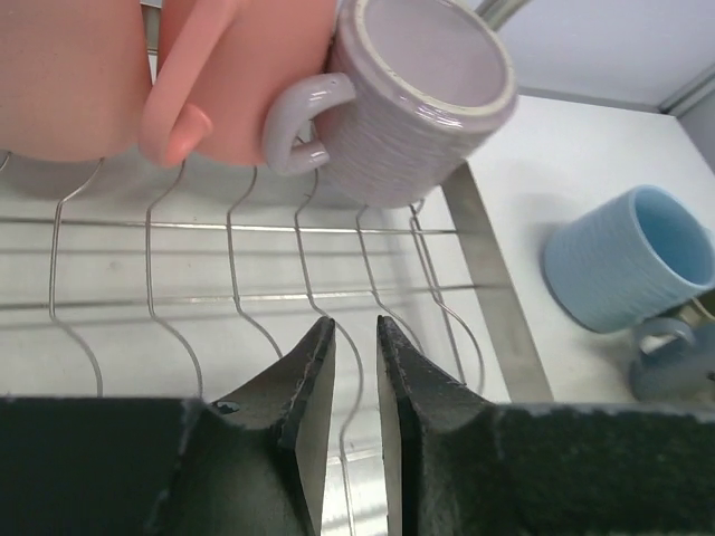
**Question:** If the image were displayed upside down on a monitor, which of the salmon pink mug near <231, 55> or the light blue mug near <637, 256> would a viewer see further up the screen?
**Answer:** the light blue mug

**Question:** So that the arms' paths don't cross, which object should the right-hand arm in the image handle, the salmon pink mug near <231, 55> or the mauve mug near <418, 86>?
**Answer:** the mauve mug

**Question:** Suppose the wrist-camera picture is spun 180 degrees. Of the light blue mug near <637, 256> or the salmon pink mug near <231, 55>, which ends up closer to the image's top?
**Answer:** the light blue mug

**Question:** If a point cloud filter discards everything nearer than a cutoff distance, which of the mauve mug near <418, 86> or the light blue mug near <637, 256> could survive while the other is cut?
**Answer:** the light blue mug

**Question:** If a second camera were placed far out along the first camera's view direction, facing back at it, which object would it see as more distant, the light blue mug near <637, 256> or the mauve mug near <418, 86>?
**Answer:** the mauve mug

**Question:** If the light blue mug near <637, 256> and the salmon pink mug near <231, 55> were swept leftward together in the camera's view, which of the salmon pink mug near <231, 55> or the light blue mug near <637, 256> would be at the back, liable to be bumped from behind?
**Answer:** the light blue mug

